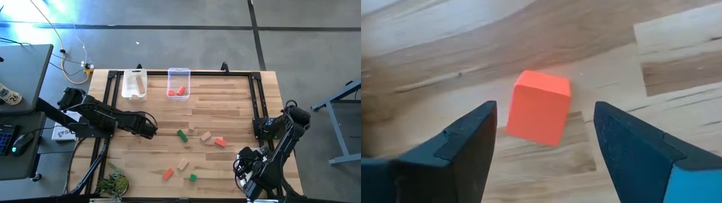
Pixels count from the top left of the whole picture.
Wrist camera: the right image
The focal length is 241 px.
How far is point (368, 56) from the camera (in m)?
0.17
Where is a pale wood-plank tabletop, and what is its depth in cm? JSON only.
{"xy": [675, 47], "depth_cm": 13.5}
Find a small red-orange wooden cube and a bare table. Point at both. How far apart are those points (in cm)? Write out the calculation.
Small red-orange wooden cube: pixel (540, 106), depth: about 12.4 cm
Bare table: pixel (660, 3), depth: about 13.1 cm
Offset across the image: about 8.6 cm
Depth offset = 13.1 - 12.4 = 0.7 cm
Straight-line distance = sqrt(offset across the image^2 + depth offset^2) = sqrt(8.6^2 + 0.7^2) = 8.6 cm
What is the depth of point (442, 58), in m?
0.16
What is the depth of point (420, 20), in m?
0.15
